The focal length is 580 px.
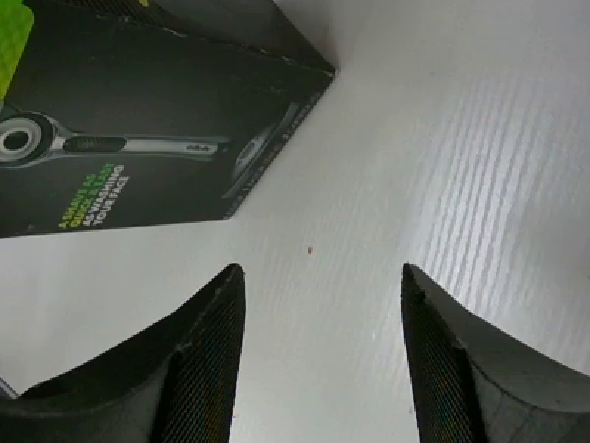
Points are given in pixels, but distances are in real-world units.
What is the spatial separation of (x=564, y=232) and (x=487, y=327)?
0.373 ft

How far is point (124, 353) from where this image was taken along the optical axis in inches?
3.69

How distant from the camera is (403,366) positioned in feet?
0.789

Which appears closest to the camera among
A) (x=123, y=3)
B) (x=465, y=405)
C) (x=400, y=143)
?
(x=465, y=405)

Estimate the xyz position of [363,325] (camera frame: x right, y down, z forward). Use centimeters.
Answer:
(3.0, 4.5, 25.1)

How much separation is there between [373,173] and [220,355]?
144 millimetres

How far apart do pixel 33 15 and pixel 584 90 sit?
170 mm

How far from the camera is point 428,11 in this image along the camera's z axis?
222mm

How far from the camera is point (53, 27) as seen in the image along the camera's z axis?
148 mm

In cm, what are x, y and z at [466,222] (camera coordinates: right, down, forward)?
(6.6, 0.0, 21.9)

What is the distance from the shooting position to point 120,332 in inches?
14.13

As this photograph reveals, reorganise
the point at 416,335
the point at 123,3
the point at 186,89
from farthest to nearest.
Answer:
the point at 186,89 > the point at 123,3 > the point at 416,335

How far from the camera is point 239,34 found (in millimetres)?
201

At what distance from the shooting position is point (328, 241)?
259mm

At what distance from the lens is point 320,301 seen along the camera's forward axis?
265 mm

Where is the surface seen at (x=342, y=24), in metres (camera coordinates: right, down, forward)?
(0.021, -0.086, 0.247)

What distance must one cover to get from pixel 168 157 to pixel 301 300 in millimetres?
94

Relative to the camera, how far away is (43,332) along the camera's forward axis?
0.414 m

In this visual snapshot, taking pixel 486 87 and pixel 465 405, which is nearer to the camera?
pixel 465 405

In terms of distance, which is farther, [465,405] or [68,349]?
[68,349]

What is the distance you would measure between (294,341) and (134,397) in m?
0.207

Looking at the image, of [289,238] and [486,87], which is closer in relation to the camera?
[486,87]
